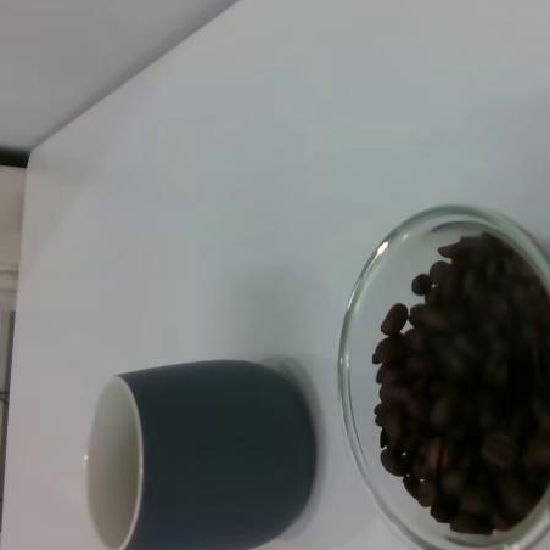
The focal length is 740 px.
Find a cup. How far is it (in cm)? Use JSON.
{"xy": [201, 454], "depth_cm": 32.7}
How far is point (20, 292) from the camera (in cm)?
89.3
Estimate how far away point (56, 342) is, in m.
0.75
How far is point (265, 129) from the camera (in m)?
0.44
